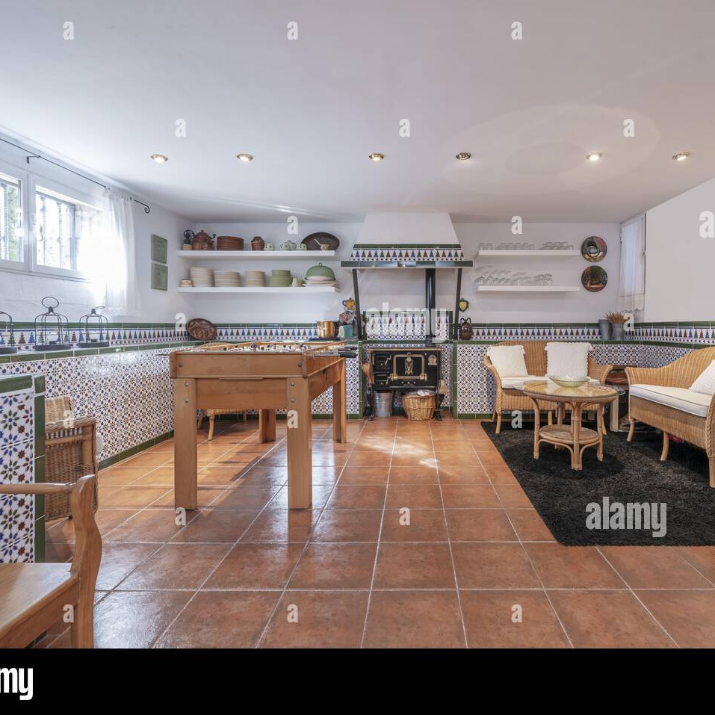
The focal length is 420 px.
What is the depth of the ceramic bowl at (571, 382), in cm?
370.9
